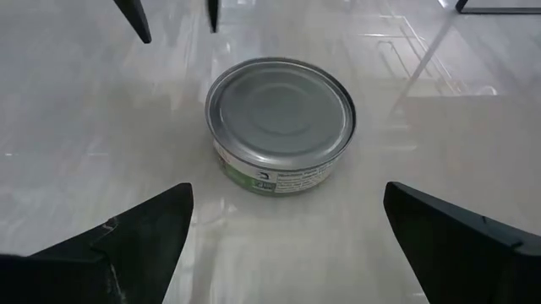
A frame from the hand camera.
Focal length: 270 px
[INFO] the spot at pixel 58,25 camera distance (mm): 249
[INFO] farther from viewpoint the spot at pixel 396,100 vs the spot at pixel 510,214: spot at pixel 396,100
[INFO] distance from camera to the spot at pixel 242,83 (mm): 164
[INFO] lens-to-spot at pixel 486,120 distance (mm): 214
